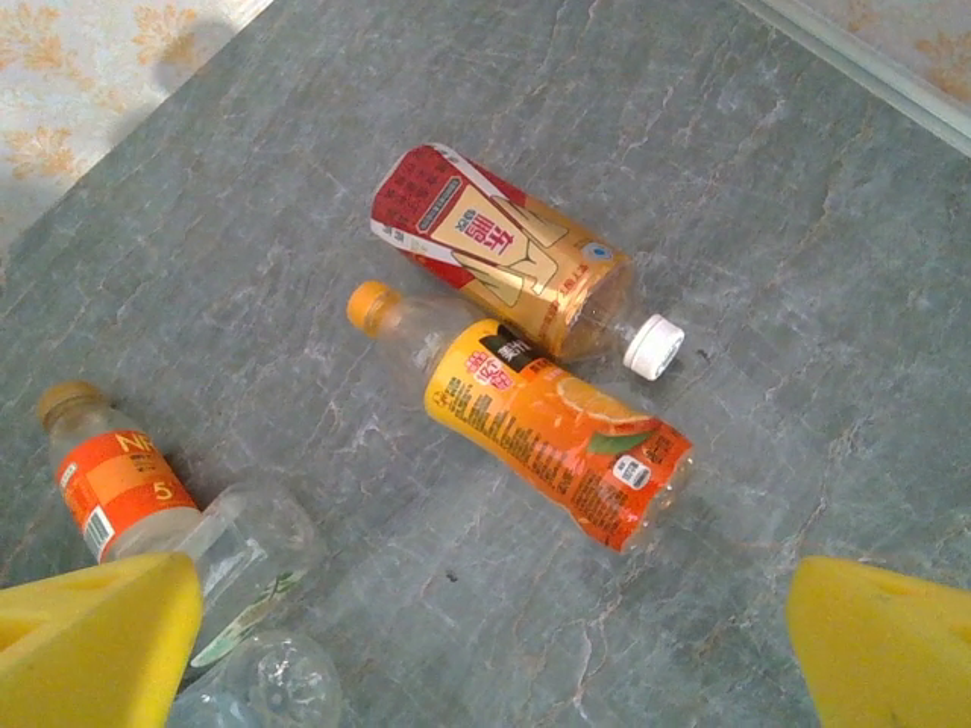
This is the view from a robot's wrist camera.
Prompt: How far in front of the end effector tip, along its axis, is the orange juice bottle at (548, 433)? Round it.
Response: For the fingertips to be even with the orange juice bottle at (548, 433), the arm must advance 16 cm.

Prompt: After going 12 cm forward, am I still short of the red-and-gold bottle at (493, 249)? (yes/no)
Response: Yes.

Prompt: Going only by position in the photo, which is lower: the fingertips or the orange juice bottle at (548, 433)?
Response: The fingertips are lower in the photo.

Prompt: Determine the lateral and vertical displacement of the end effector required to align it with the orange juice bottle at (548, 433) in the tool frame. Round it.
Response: The sideways and vertical offset from the gripper's axis to the orange juice bottle at (548, 433) is 3 cm right and 8 cm down.

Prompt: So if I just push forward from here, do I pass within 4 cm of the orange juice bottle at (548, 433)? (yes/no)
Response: No.

